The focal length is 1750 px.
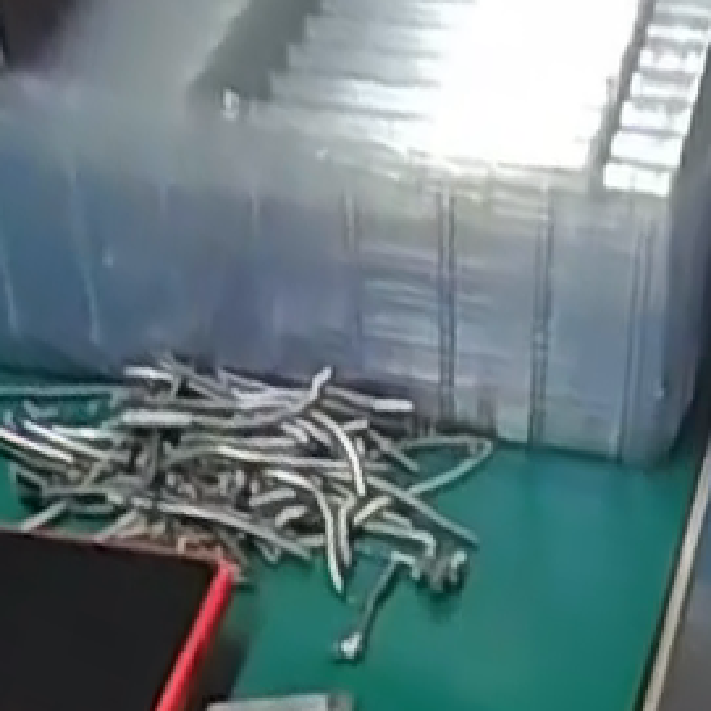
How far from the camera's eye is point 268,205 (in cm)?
49.8

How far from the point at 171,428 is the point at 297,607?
0.069 m

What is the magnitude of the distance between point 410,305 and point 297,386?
4.7cm

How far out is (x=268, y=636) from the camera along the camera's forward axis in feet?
1.567

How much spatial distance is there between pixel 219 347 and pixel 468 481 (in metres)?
0.087

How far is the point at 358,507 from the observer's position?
505mm

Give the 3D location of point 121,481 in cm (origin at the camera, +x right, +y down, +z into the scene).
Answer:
(-6.7, 3.7, 51.0)

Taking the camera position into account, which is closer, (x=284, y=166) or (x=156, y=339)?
(x=284, y=166)

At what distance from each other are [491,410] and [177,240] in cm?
10.6

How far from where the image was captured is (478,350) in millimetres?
519

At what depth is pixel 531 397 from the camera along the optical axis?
524mm

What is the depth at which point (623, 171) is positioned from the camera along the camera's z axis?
48.9cm

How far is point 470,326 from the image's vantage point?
0.514 metres

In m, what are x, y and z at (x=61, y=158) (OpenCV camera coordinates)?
(-0.082, -0.054, 0.507)

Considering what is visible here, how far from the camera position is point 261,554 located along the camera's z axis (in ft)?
1.628

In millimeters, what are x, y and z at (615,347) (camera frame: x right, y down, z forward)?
(75, -2, 502)

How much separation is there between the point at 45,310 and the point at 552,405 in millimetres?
158

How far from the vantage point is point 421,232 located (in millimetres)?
496

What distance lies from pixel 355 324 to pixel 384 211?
0.042 m
